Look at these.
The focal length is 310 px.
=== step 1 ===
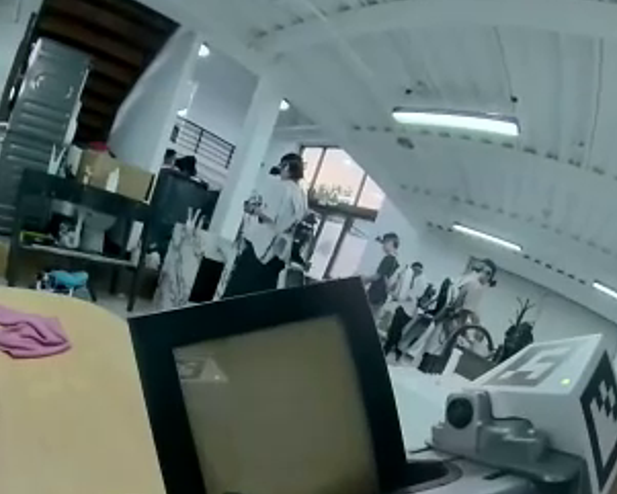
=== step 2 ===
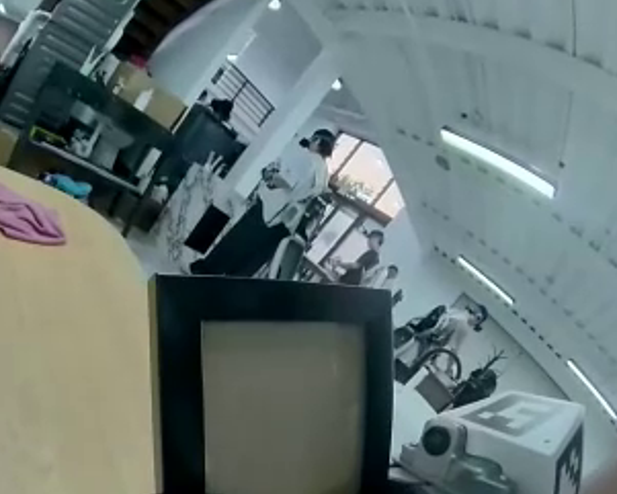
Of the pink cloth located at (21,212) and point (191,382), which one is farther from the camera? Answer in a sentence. That's the pink cloth located at (21,212).
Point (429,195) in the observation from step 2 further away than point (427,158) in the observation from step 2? Yes
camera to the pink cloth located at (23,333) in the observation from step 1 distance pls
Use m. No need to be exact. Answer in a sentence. The pink cloth located at (23,333) in the observation from step 1 sits about 0.4 m away.
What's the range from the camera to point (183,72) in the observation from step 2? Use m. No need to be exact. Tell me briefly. Around 2.9 m.
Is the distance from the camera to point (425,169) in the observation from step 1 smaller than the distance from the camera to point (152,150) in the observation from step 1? No
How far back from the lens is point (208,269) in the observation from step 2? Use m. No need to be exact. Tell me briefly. Estimated at 2.3 m.
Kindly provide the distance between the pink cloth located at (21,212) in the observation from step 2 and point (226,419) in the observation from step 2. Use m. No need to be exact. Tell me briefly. About 0.5 m apart.
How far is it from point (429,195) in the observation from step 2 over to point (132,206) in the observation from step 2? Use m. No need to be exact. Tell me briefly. Just about 4.6 m.
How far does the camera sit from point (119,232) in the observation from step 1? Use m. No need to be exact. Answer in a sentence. The depth is 2.6 m.
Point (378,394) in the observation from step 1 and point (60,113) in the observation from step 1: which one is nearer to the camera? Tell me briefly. Looks like point (378,394) in the observation from step 1.
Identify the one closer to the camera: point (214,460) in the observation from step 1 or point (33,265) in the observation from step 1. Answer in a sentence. Point (214,460) in the observation from step 1 is nearer the lens.
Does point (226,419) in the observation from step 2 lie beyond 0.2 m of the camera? No
